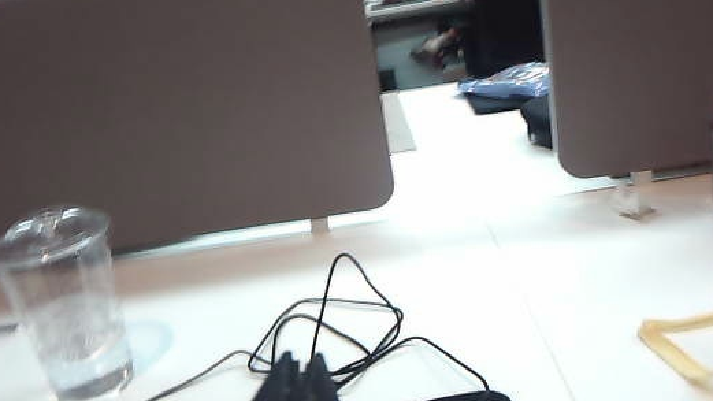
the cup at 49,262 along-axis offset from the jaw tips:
0.286m
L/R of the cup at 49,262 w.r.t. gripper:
Left
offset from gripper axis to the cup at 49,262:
0.234m left; 0.245m down
